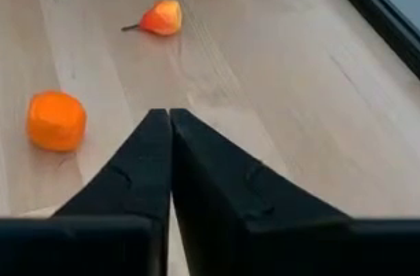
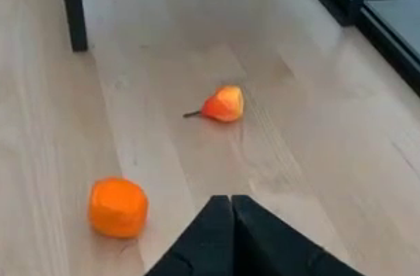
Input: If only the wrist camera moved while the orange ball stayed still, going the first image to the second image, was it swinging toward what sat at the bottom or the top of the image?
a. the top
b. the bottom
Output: a.
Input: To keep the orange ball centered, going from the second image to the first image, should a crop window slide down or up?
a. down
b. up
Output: b.
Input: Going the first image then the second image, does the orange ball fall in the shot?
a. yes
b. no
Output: a.
